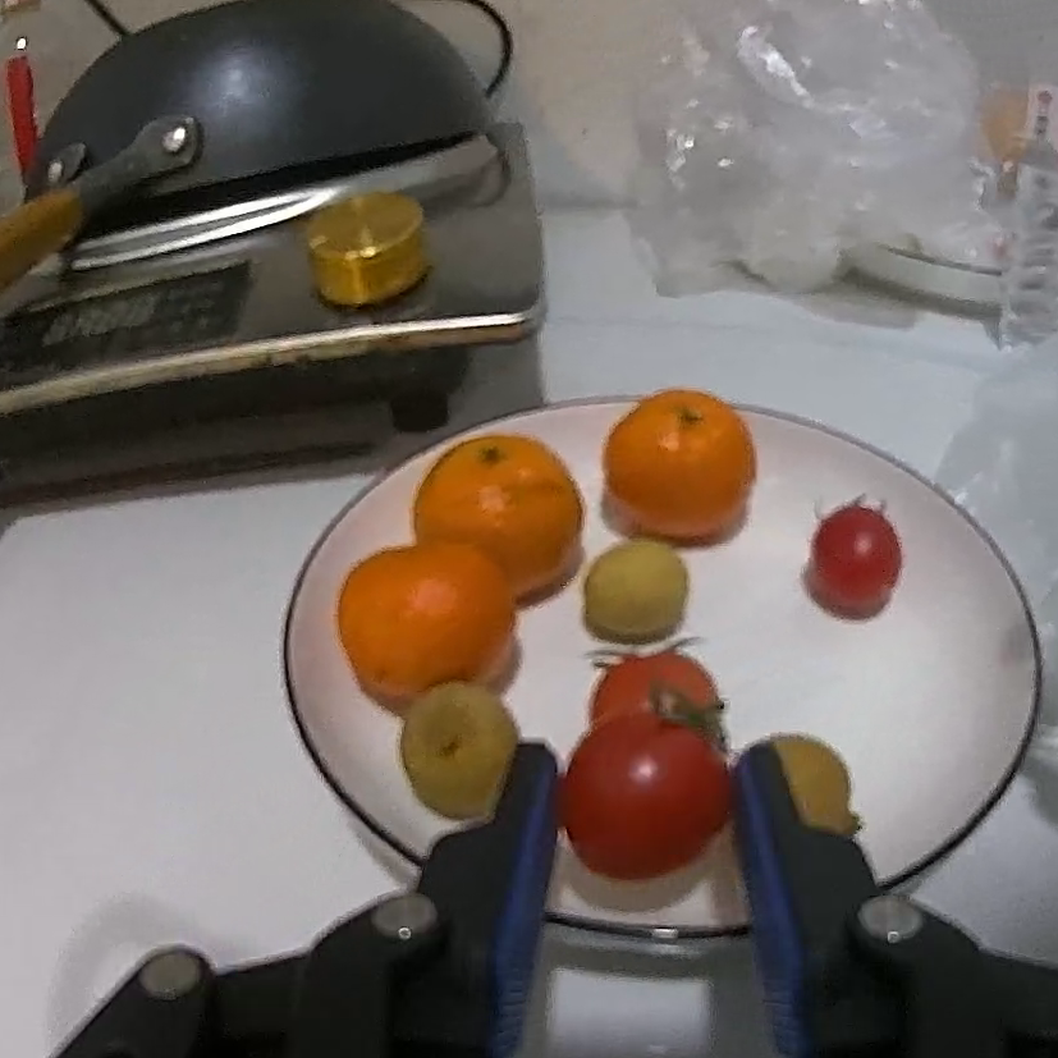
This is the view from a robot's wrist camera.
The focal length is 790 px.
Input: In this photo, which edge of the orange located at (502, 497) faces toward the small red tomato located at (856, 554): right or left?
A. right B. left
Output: A
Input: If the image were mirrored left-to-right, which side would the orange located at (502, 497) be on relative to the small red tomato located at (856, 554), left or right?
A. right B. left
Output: A
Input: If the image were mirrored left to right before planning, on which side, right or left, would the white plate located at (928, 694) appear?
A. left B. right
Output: A
